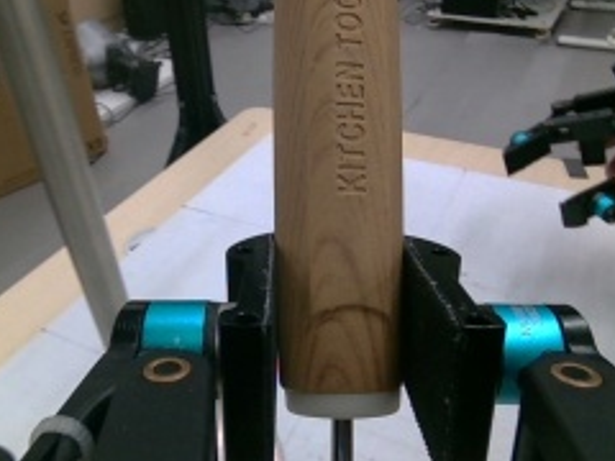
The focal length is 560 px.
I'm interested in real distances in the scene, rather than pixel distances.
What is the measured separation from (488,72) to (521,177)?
8.081 ft

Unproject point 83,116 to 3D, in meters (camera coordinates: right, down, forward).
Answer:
(-0.827, -0.419, 2.031)

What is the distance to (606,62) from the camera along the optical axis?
3.027 meters

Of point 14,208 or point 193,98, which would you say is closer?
point 193,98

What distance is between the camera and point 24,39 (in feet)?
0.601

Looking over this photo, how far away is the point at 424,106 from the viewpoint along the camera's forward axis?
2584mm

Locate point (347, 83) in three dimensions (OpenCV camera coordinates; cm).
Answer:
(0.6, -2.2, 8.3)

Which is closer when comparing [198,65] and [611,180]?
[611,180]

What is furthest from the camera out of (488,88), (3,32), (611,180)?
(488,88)

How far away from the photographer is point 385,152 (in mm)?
84

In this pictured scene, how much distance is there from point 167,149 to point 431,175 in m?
1.689

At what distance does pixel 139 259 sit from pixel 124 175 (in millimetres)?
1611

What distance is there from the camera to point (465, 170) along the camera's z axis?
0.661 m

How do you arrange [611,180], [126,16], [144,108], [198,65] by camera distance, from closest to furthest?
[611,180] < [198,65] < [144,108] < [126,16]

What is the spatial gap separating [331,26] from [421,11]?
4.065m

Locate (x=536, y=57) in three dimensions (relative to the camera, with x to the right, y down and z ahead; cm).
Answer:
(123.5, -93.2, 309.4)

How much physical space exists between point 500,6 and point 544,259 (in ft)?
11.126

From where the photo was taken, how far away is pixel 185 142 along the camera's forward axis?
1.592 m

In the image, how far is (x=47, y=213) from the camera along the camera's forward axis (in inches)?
69.51

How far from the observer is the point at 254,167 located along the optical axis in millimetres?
669

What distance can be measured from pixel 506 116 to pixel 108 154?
1685 millimetres

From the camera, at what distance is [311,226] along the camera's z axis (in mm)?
81

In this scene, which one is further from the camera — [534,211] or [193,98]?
[193,98]
